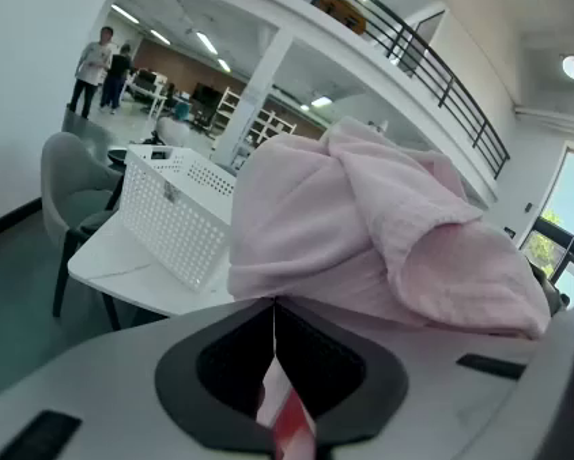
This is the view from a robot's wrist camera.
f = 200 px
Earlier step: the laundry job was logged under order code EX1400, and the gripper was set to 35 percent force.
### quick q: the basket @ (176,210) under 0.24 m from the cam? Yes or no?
no

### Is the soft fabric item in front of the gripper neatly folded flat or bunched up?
It is bunched up in a loose heap.

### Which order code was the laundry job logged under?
The laundry job was logged under order code EX1400.

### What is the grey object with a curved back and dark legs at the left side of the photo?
It is a chair.

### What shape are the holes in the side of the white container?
The holes look small and round.

